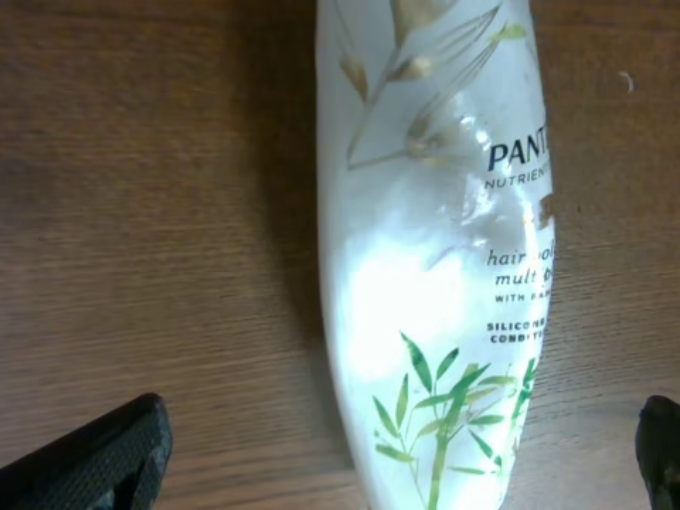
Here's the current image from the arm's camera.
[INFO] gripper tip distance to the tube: 4.4 cm
